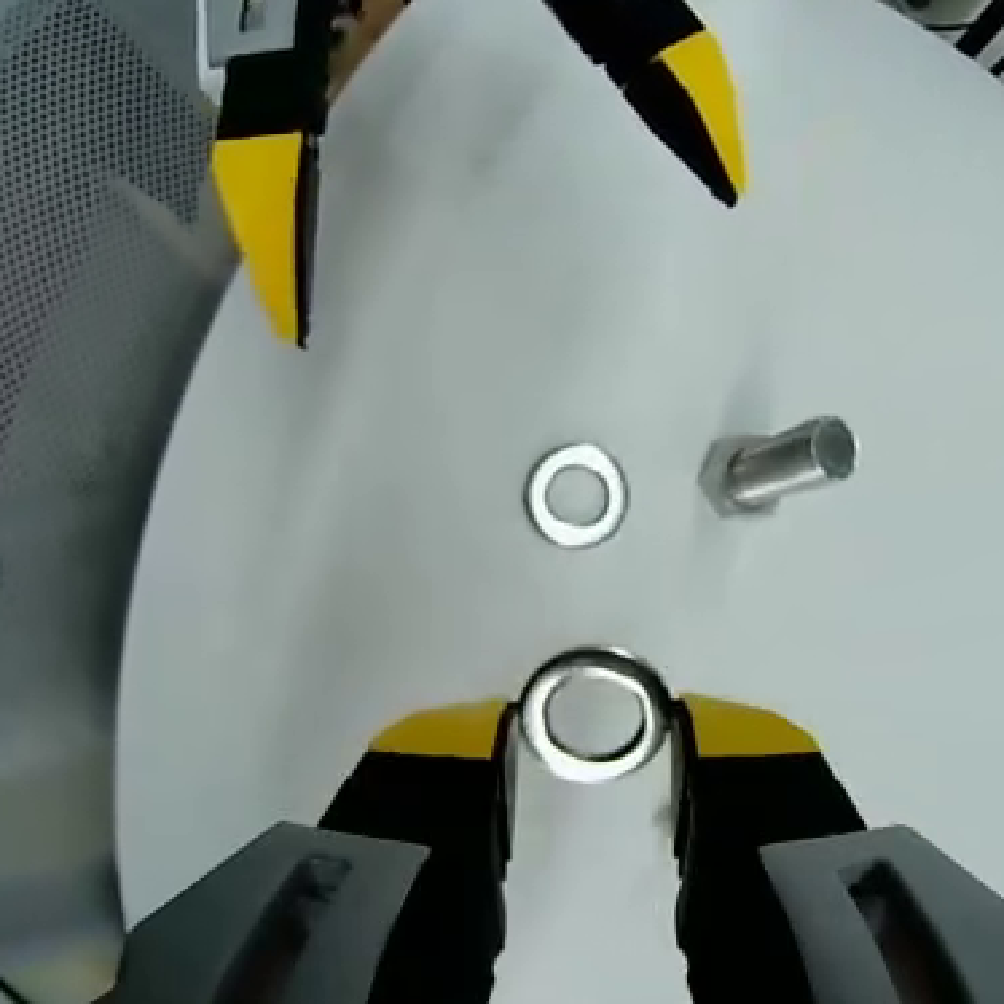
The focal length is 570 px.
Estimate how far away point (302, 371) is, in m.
0.194
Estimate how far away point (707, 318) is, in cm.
21.7
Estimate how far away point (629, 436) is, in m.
0.205
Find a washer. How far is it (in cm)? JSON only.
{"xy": [583, 455], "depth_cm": 20.0}
